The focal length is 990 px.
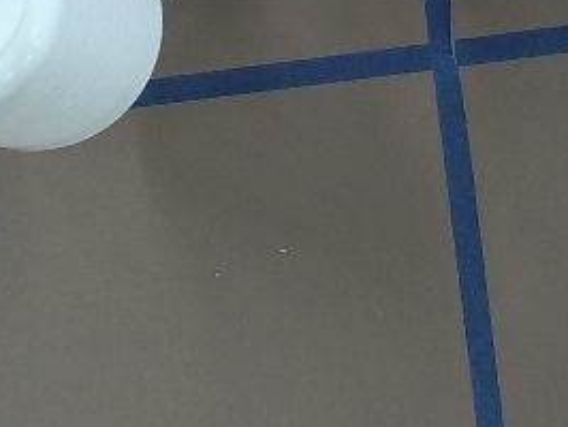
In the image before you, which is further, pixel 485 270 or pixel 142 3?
pixel 485 270

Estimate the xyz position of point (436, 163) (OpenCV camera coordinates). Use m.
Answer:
(0.055, -0.018, 0.357)

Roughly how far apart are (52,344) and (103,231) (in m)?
0.045

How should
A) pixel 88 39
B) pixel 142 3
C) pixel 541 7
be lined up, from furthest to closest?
pixel 541 7 → pixel 142 3 → pixel 88 39

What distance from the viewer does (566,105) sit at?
13.91 inches

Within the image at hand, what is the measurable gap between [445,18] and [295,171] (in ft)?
0.253

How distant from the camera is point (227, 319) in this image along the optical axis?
364 millimetres

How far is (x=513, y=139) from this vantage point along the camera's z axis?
355mm

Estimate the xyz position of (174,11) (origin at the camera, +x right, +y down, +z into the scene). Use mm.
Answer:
(-40, -73, 355)

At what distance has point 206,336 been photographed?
36.4 centimetres

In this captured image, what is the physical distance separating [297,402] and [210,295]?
0.164ft

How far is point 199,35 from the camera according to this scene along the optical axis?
1.167 ft

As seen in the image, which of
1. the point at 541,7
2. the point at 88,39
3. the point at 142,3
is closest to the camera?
the point at 88,39

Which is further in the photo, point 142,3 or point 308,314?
point 308,314

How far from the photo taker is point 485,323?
1.185 feet

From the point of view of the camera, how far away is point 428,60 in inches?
13.93

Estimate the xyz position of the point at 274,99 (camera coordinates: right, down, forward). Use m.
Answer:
(-0.003, -0.041, 0.357)

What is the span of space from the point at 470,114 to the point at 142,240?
12.7 cm

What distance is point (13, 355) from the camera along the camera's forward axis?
36.7 centimetres

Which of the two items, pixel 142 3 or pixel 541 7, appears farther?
pixel 541 7

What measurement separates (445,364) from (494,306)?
27 mm

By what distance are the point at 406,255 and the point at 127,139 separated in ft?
0.359

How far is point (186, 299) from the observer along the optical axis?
1.193 feet
